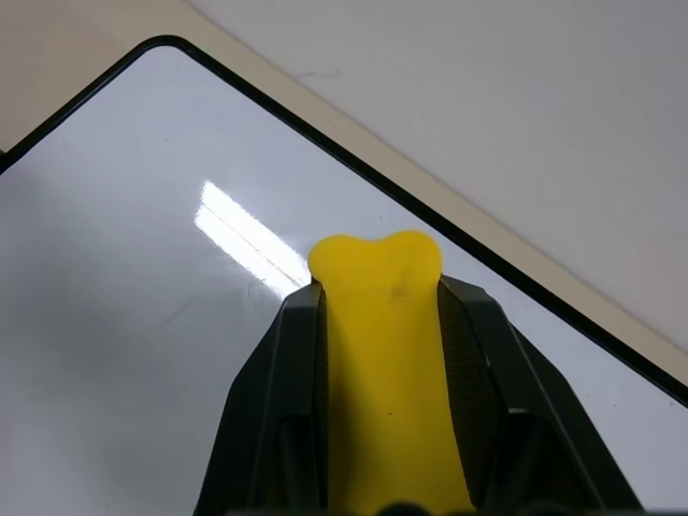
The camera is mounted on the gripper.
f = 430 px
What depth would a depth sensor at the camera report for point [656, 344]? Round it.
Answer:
I'd say 11 centimetres.
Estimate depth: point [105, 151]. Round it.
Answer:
The camera is 14 centimetres from point [105, 151].
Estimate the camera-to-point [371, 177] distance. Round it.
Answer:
The depth is 13 centimetres.
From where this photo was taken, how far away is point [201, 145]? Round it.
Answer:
Looks like 14 centimetres.
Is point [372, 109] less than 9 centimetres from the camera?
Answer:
Nope.
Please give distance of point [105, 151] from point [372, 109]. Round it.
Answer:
Straight line: 9 centimetres.
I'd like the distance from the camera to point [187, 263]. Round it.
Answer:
It's roughly 13 centimetres from the lens.
